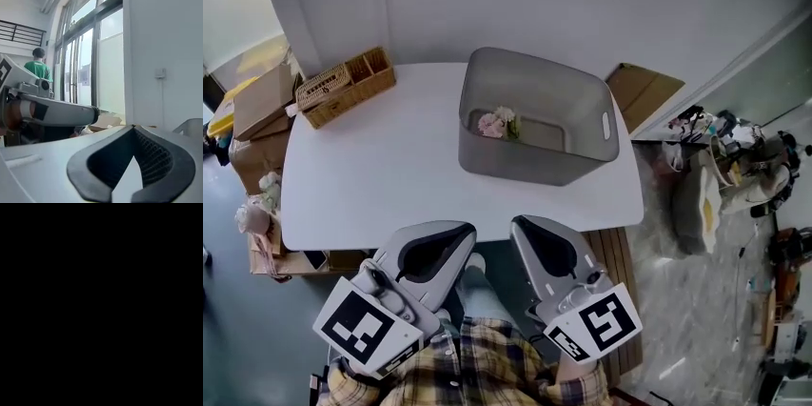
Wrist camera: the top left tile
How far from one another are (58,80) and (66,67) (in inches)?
30.94

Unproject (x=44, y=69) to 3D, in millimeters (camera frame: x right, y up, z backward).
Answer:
(-1000, 502, -1765)

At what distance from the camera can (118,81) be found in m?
1.509

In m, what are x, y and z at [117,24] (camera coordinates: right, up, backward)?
(0.203, 1.255, -1.432)

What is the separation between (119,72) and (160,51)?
2.643ft

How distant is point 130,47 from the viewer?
897mm

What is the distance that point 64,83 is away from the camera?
3.048 metres

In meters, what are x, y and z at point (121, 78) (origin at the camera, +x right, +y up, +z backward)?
(0.273, 0.316, -1.456)

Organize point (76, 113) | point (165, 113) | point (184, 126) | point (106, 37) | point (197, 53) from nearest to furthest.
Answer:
point (76, 113)
point (184, 126)
point (197, 53)
point (165, 113)
point (106, 37)

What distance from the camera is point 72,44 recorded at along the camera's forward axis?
8.507ft

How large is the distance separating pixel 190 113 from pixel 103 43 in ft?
5.571

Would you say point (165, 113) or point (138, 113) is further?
point (138, 113)

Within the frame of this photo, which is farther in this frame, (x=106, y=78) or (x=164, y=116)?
(x=106, y=78)

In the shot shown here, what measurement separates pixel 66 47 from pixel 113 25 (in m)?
1.979

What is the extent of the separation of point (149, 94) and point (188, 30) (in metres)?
0.625

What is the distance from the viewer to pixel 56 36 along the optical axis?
3740 millimetres

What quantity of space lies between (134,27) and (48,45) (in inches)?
154.57

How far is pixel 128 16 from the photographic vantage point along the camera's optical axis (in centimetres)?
85.4

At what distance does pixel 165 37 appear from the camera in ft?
2.048

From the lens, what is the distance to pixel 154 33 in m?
0.685

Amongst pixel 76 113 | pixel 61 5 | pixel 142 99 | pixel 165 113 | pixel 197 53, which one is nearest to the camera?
pixel 76 113

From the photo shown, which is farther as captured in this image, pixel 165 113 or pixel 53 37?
pixel 53 37

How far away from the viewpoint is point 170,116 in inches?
27.87
